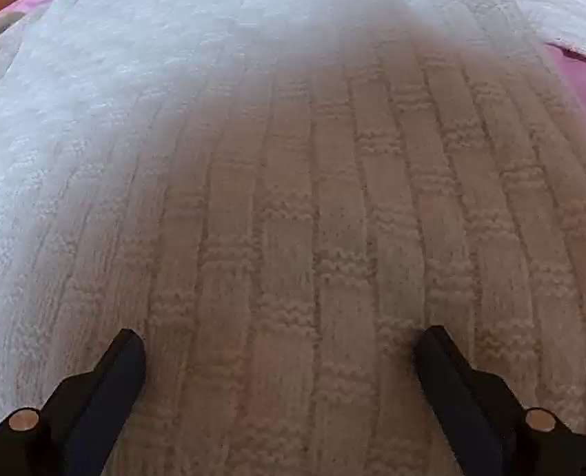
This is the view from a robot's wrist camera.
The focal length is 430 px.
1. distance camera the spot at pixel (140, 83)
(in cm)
19.6 cm.
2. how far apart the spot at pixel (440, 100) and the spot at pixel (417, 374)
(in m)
0.102 m.
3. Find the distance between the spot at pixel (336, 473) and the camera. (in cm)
8.5 cm.
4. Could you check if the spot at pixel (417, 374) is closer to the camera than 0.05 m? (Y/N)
N.
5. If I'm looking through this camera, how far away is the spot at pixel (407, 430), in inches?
3.5 in.
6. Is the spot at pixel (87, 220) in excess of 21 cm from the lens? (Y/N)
N.
